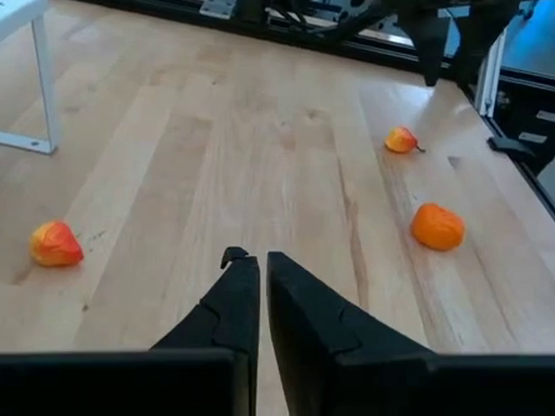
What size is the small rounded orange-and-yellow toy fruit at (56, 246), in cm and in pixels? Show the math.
Physical size ≈ 3.0 cm
Opposite edges: (56, 221), (56, 266)
Size in pixels = 266 − 221 = 45 px
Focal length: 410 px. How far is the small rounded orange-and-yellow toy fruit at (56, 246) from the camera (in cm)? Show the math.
Distance from the camera = focal length × physical size ÷ size in pixels = 410 × 3.0 ÷ 45 = 27.3 cm
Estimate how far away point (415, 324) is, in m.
0.292
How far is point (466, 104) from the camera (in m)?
0.608
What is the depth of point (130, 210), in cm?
33.1
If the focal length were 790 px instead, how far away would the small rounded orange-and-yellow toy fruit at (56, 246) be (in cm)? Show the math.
Distance from the camera = focal length × physical size ÷ size in pixels = 790 × 3.0 ÷ 45 = 52.7 cm
